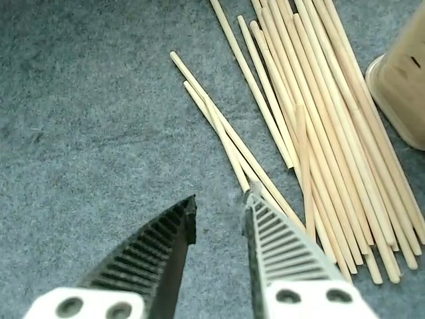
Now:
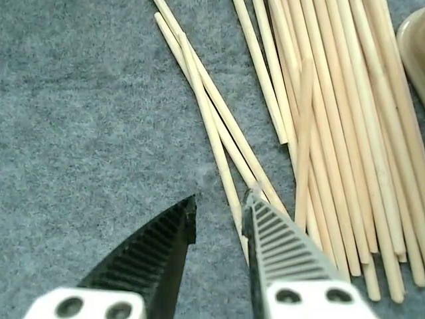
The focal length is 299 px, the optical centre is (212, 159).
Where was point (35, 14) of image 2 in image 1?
[96, 91]
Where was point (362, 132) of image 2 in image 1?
[348, 153]
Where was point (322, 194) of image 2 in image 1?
[324, 203]
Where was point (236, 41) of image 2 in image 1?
[245, 94]
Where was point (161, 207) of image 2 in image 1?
[202, 225]
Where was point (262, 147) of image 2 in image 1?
[275, 172]
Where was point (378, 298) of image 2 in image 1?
[381, 282]
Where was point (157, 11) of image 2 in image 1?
[185, 80]
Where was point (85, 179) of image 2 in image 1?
[144, 210]
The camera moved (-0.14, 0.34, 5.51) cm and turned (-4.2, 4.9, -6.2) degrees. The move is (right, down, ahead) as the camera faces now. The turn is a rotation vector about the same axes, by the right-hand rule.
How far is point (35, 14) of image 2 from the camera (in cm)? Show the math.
Same point in image 1: (96, 91)
Lens distortion: small
With the camera's turn undone = (96, 91) rotated by (4.2, -4.9, 6.2) degrees = (72, 50)
Parallax in x = 72 - 35 = 37 px
Pixels from centre = 72 - 212 = -140 px
Depth = (focal length * move right - pixels from centre * move ahead) / parallax = (299 * (-0.14) - (-140) * 5.51) / 37 = (-41.86 - (-771.4)) / 37 = 729.54 / 37 = 19.7 cm
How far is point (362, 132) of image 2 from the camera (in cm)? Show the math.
Same point in image 1: (348, 153)
Lens distortion: small
With the camera's turn undone = (348, 153) rotated by (4.2, -4.9, 6.2) degrees = (320, 145)
Parallax in x = 320 - 362 = -42 px
Pixels from centre = 320 - 212 = 108 px
Depth = (focal length * move right - pixels from centre * move ahead) / parallax = (299 * (-0.14) - 108 * 5.51) / (-42) = (-41.86 - 595.08) / (-42) = -636.94 / (-42) = 15.2 cm
